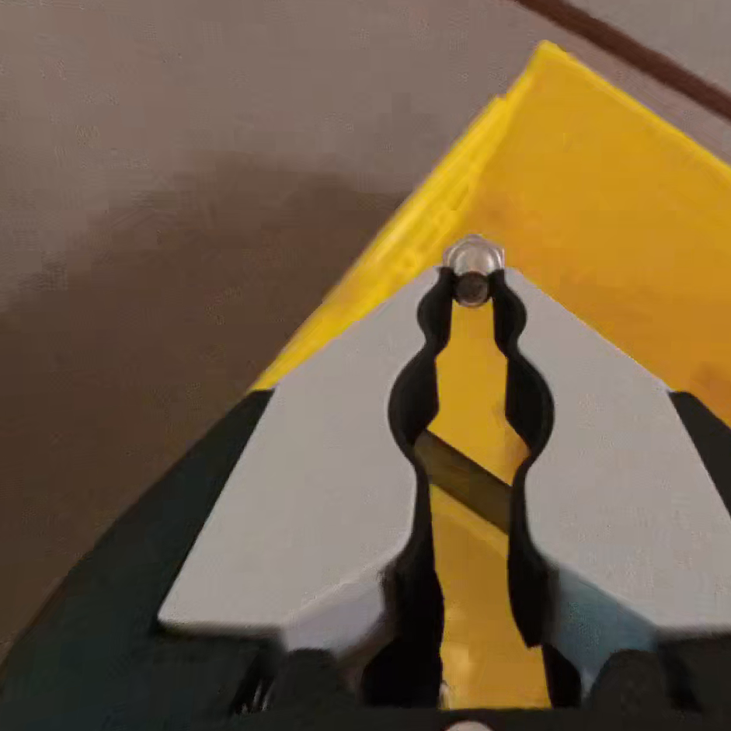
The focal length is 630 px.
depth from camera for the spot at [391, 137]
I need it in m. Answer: 0.321 meters
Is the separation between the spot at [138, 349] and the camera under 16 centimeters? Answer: no
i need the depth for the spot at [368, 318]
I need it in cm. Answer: 11.5 centimeters
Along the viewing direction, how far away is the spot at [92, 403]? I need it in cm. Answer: 27.7 centimeters
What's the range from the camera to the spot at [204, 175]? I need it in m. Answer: 0.305 meters
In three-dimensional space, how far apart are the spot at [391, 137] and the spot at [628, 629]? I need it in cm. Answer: 29.7 centimeters
